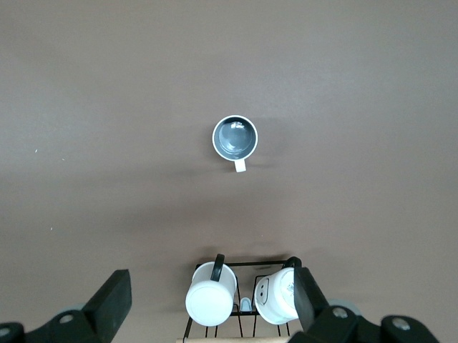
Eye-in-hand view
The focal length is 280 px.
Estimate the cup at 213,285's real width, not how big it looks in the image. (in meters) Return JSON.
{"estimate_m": 0.08}

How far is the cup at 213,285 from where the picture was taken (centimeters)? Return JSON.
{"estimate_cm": 50}

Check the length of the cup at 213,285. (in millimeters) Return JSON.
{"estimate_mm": 127}

